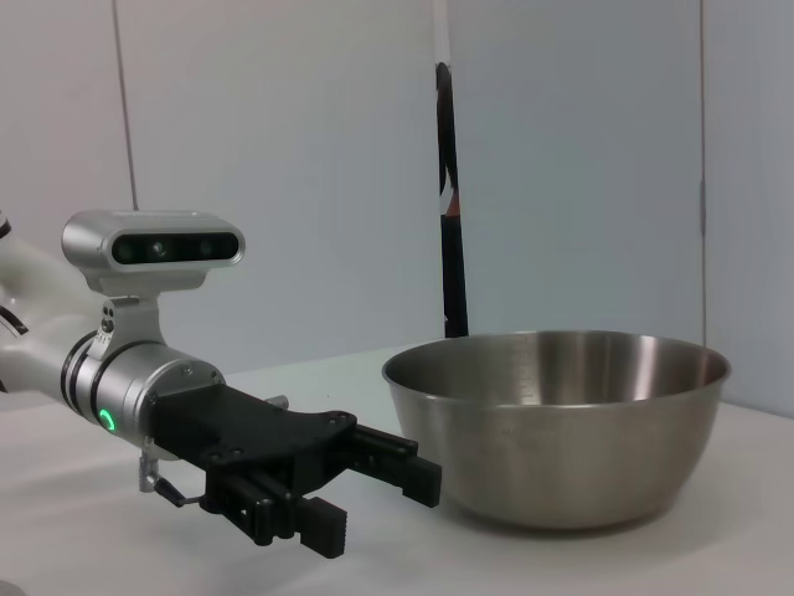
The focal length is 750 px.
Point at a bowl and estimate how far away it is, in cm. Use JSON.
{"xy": [555, 424], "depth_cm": 40.2}
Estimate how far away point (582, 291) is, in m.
0.845
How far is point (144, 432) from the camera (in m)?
0.379
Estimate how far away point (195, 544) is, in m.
0.466
